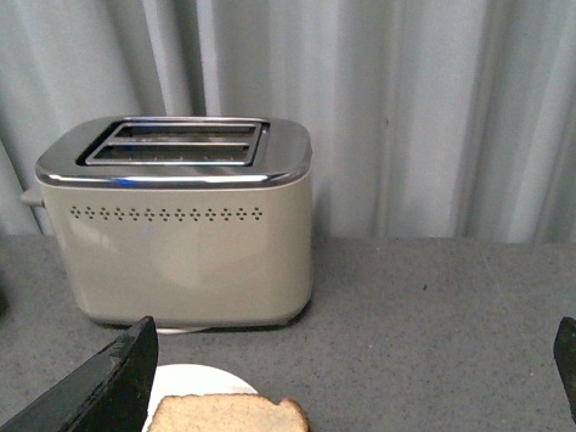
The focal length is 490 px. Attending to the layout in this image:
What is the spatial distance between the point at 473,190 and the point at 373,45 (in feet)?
0.798

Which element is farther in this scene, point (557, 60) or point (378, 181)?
point (378, 181)

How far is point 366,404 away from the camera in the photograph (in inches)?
16.55

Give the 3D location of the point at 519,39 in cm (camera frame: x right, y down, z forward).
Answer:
(27.5, -21.0, 56.3)

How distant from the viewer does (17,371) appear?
46.8 centimetres

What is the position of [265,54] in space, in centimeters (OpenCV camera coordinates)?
(-2.8, -20.3, 60.9)

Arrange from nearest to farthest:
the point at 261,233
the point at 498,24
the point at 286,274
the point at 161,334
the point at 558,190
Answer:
the point at 261,233, the point at 286,274, the point at 161,334, the point at 498,24, the point at 558,190

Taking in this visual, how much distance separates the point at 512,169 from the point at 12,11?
24.99 inches

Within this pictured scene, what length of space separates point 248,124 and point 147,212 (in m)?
0.150

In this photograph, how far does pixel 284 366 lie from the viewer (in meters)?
0.462

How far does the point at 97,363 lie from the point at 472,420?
1.308ft

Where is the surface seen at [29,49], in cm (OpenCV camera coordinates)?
(-30.0, -19.4, 57.3)

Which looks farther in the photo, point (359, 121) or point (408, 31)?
point (359, 121)

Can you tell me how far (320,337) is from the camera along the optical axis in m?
0.494

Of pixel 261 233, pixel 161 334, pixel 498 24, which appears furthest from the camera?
pixel 498 24

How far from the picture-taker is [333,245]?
0.648 m

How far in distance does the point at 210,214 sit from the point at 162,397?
0.550 feet

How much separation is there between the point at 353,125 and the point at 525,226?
0.278 meters

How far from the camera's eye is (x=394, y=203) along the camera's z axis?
68.7cm

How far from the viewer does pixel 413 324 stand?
506 mm

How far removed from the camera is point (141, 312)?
0.488 m

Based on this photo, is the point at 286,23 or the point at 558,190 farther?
the point at 558,190

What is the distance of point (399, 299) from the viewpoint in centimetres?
54.3
